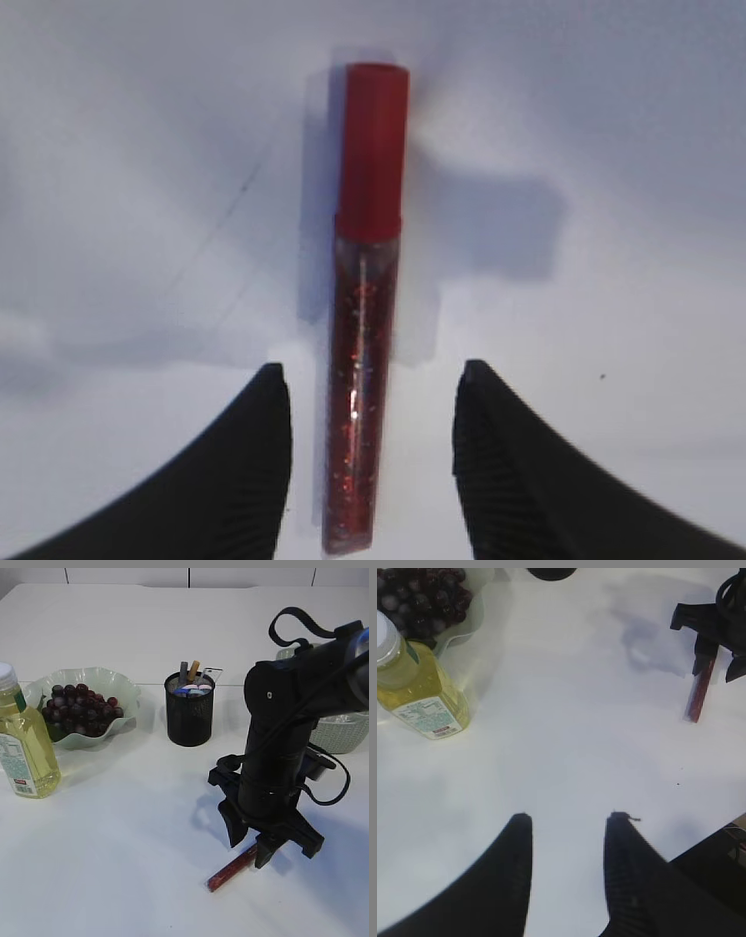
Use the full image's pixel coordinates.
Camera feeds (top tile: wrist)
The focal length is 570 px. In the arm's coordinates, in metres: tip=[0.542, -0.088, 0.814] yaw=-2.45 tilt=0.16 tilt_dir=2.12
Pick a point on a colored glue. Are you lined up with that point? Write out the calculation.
Colored glue: at (365, 350)
Spot straight below the gripper: (370, 349)
Offset right in the picture: about -0.001 m
Offset up in the picture: about 0.000 m
Picture right, in the arm's axes = (cos(yaw), sin(yaw)) = (cos(-2.45), sin(-2.45)) = (-0.770, -0.638)
Picture up, in the arm's axes = (-sin(yaw), cos(yaw)) = (0.638, -0.770)
Move = offset right * picture right + offset up * picture up = -0.001 * (-0.770, -0.638) + 0.000 * (0.638, -0.770) = (0.001, 0.001) m
Target = tip + move = (0.542, -0.088) + (0.001, 0.001) = (0.543, -0.087) m
Distance to move = sqrt(0.001^2 + 0.001^2) = 0.001 m
Lined up (within 0.02 m)? 0.001 < 0.02, so yes
